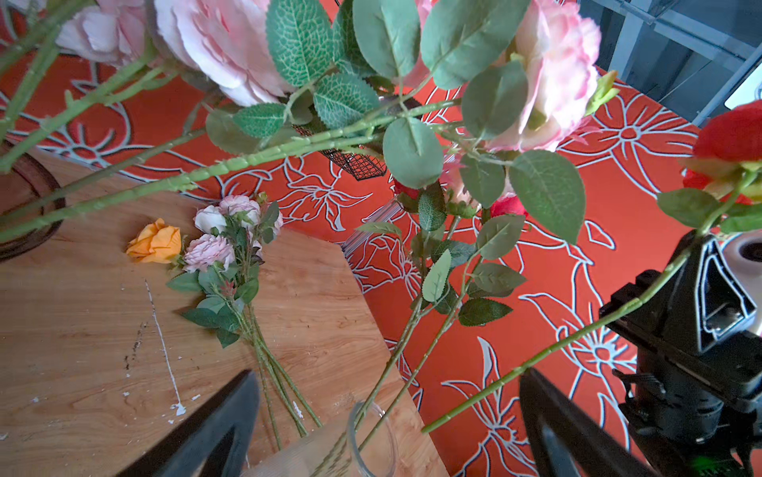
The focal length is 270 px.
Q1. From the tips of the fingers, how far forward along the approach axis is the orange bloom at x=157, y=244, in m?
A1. 0.27

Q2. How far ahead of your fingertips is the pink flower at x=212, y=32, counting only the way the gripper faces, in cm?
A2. 9

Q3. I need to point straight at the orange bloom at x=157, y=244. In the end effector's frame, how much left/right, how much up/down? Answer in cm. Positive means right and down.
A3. -32, 10

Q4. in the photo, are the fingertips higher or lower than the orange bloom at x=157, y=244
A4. lower

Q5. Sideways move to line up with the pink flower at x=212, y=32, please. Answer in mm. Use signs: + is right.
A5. -78

